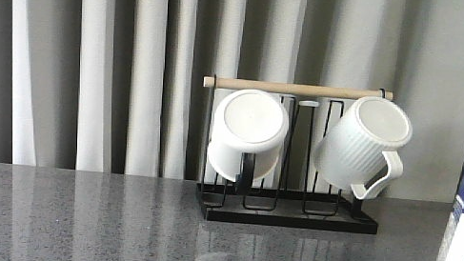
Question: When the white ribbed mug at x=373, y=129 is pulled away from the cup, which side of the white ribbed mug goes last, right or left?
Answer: Left

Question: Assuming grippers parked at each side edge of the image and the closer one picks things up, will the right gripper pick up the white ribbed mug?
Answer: Yes

